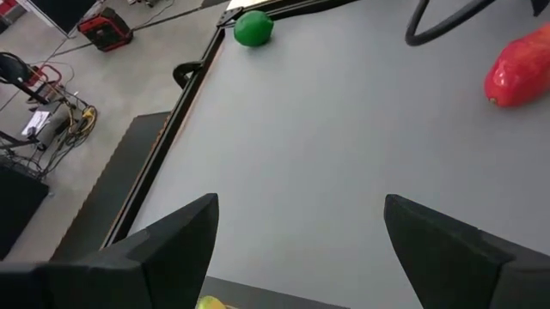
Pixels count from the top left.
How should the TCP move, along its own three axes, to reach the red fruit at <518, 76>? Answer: right: 24.5 centimetres, up: 3.6 centimetres and forward: 20.9 centimetres
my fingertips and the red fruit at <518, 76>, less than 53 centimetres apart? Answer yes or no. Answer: yes
